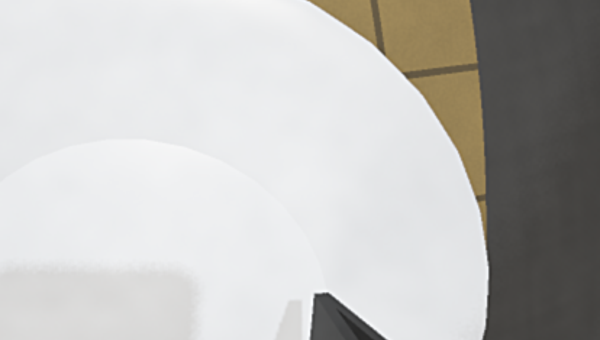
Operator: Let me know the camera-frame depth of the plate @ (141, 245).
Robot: It's 120 millimetres away.
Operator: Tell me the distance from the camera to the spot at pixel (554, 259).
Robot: 148 millimetres, roughly.
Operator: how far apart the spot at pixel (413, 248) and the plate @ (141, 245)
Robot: Best guess: 62 millimetres.
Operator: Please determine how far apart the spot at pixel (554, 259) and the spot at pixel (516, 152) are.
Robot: Best guess: 36 millimetres.
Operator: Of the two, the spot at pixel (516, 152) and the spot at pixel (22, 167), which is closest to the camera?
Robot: The spot at pixel (22, 167) is nearer.
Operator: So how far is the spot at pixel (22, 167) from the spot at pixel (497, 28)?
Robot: I'd say 118 millimetres.
